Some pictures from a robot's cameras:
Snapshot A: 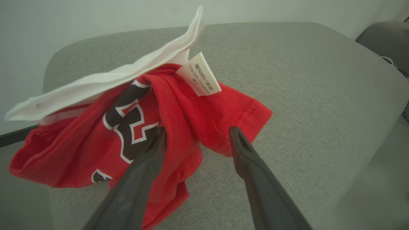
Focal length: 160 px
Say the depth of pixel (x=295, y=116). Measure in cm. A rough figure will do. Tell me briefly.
Pixel (x=295, y=116) has a depth from the camera of 23 centimeters.
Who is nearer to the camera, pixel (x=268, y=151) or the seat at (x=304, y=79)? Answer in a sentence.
Comparing pixel (x=268, y=151) with the seat at (x=304, y=79), the nearer to the camera is pixel (x=268, y=151).
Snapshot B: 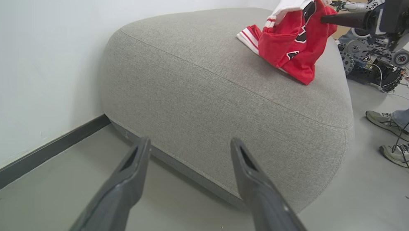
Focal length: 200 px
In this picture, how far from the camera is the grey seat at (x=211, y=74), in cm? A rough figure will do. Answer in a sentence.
From the viewpoint of this photo, the grey seat at (x=211, y=74) is 36 centimeters away.
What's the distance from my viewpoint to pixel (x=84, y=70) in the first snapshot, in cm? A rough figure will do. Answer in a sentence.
Along the camera's viewing axis, pixel (x=84, y=70) in the first snapshot is 22 centimeters out.
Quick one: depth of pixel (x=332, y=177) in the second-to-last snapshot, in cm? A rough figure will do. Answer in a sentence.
The picture puts pixel (x=332, y=177) in the second-to-last snapshot at a depth of 20 centimeters.
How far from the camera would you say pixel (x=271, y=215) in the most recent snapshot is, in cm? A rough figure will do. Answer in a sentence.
In camera coordinates, pixel (x=271, y=215) in the most recent snapshot has a depth of 8 centimeters.
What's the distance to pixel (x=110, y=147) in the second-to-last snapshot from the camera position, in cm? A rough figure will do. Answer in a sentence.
The picture puts pixel (x=110, y=147) in the second-to-last snapshot at a depth of 12 centimeters.
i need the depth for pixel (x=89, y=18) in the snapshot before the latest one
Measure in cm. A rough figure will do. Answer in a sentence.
The estimated depth of pixel (x=89, y=18) in the snapshot before the latest one from the camera is 32 centimeters.
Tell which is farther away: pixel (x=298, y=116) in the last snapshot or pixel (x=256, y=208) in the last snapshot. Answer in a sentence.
Given pixel (x=298, y=116) in the last snapshot and pixel (x=256, y=208) in the last snapshot, the farther one from the lens is pixel (x=298, y=116) in the last snapshot.
